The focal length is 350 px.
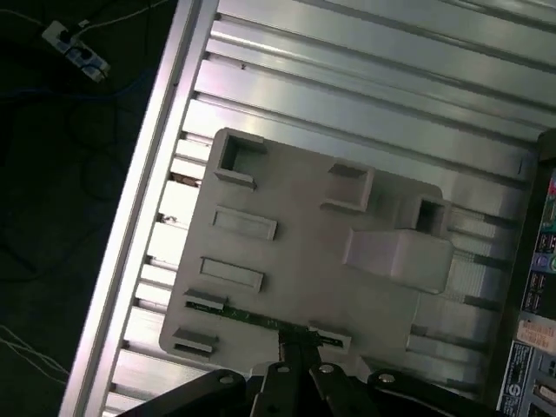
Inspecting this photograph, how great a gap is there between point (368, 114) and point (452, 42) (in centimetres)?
11.3

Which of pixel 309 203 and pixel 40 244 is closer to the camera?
pixel 309 203

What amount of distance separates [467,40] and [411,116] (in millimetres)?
95

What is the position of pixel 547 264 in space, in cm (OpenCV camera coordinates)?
(22.9, 4.3, 28.7)

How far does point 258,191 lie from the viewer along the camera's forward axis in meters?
0.312

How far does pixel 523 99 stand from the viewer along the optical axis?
33.0cm

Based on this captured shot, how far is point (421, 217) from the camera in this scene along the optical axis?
30.7cm

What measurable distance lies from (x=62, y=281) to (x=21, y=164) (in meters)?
0.413

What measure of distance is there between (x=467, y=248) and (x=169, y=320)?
28.2cm

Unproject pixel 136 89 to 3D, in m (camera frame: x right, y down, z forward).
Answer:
(-0.469, -0.419, 1.149)

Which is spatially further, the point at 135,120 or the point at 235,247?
the point at 135,120

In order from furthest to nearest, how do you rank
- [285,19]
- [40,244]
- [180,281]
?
[40,244] → [285,19] → [180,281]

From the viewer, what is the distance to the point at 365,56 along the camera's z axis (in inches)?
12.94

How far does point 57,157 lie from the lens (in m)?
1.132

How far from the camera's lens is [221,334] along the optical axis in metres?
0.306

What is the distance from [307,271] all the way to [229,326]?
84 mm

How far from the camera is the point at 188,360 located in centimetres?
31.2

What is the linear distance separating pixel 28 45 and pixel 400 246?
56.44 inches

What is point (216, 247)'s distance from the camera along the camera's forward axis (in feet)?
1.011

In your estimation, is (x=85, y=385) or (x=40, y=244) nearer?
(x=85, y=385)

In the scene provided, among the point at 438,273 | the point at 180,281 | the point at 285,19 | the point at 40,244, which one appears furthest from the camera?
the point at 40,244

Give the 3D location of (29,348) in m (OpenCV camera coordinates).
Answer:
(-0.807, 0.443, 1.114)

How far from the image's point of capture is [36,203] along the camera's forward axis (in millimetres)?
1125
